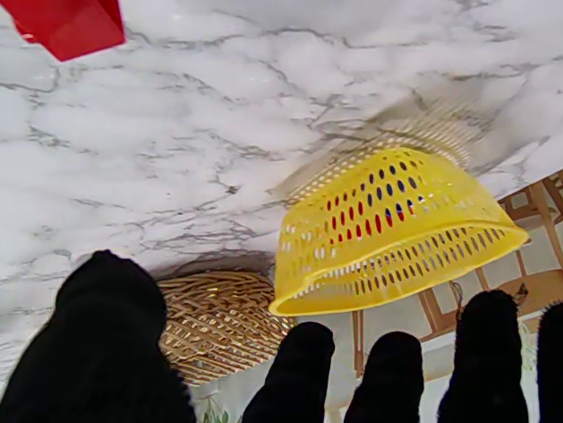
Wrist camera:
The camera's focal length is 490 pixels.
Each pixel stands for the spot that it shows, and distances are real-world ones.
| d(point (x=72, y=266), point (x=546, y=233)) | 25.6 inches |
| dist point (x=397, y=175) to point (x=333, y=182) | 1.9 inches |
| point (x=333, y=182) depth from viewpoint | 12.4 inches |
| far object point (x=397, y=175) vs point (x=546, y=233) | point (x=546, y=233) |
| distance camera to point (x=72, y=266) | 14.3 inches |
